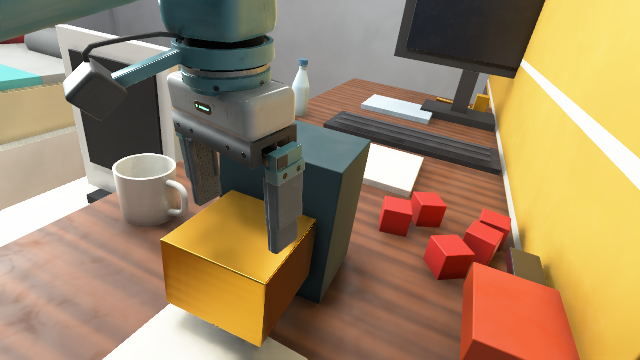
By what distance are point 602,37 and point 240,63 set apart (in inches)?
23.65

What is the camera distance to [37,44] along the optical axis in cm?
205.2

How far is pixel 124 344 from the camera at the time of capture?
1.205ft

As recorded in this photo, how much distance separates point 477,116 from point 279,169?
1.305 m

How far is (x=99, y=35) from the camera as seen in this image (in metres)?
0.827

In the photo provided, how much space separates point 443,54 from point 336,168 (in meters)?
1.140

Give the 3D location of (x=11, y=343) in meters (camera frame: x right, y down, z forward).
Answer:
(-0.324, 0.172, 0.362)

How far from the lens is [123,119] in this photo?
898 millimetres

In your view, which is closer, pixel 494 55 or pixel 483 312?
pixel 483 312

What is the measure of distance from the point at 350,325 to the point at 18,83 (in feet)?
6.497

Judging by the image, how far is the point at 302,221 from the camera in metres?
0.398

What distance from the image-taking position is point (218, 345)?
0.381 m

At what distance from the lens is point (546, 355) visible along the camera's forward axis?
334 millimetres

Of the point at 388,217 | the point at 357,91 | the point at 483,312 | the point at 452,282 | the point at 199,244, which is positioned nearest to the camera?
the point at 199,244

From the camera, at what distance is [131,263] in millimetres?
483

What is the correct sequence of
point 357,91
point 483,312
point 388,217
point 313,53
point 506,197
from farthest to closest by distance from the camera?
point 313,53 → point 357,91 → point 506,197 → point 388,217 → point 483,312

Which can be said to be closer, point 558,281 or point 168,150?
point 558,281

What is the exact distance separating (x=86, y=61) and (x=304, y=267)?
30.1cm

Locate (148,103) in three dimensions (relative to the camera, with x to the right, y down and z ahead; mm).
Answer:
(-418, -187, 842)

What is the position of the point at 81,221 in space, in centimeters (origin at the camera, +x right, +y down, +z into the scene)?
(-37.7, 6.6, 54.6)

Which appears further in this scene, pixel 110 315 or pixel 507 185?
pixel 507 185

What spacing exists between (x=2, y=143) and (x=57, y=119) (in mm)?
267

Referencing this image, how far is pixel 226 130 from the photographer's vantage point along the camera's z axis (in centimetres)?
24.4
